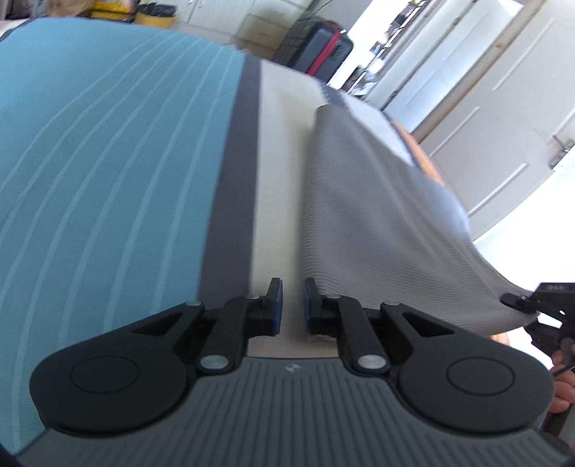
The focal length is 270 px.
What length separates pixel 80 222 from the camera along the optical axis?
0.420ft

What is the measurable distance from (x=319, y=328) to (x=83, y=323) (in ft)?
0.395

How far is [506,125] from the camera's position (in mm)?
1143

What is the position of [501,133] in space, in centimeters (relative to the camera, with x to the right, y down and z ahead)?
(125.3, -56.3, 117.4)

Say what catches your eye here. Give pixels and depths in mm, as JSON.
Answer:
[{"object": "striped bed", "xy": [108, 162], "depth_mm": 160}]

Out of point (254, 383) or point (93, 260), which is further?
point (93, 260)

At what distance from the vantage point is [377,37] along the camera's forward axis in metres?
1.015

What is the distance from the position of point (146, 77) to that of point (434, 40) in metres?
3.007

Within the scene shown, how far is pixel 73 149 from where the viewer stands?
0.149 m

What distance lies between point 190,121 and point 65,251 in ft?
0.539

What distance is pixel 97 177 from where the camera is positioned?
0.150 m

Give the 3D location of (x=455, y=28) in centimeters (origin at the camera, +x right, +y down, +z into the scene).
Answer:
(170.0, -207.7, 181.4)

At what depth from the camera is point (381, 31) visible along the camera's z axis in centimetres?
98.4

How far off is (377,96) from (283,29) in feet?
4.682

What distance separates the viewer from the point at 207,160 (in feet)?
0.688

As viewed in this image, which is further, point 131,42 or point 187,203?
point 131,42

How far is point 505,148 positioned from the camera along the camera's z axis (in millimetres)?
1145

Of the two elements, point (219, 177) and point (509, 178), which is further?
point (509, 178)
